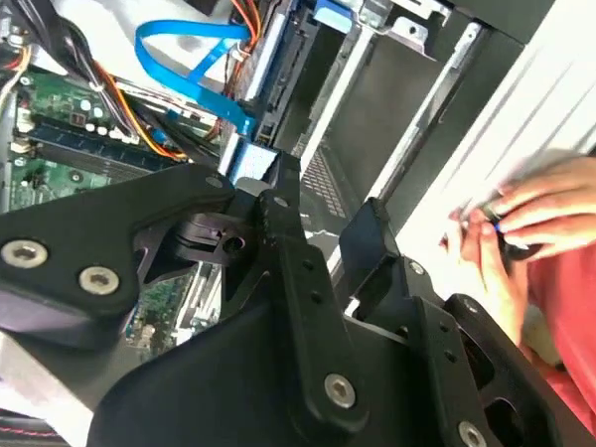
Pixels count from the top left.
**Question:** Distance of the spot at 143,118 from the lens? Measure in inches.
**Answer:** 11 inches.

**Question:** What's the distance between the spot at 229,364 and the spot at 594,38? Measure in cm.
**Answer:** 45 centimetres.

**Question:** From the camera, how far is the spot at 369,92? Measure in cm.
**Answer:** 30 centimetres.

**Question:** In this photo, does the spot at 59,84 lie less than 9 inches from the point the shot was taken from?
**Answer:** No.

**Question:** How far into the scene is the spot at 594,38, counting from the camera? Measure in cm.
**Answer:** 36 centimetres.

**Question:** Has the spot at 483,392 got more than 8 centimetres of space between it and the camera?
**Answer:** Yes.

